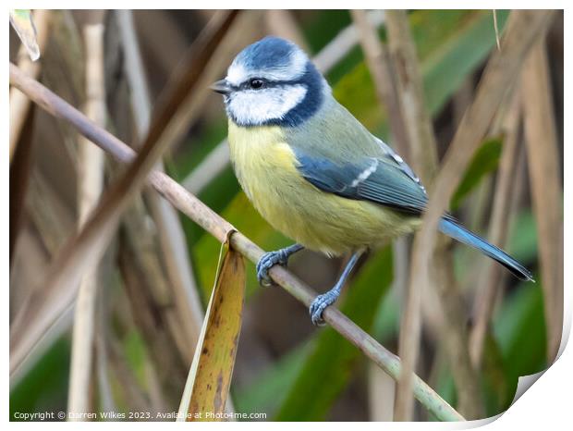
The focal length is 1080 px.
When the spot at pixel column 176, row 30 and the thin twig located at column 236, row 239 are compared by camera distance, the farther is the spot at pixel column 176, row 30.
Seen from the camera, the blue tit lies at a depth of 332 mm.
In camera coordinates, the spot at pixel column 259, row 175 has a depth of 328 mm.
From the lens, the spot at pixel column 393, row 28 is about 315 mm away.
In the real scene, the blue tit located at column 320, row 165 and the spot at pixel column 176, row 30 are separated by 67 mm, point to point.
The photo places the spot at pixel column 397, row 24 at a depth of 315 mm.
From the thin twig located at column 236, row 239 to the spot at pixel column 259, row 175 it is 41 mm.
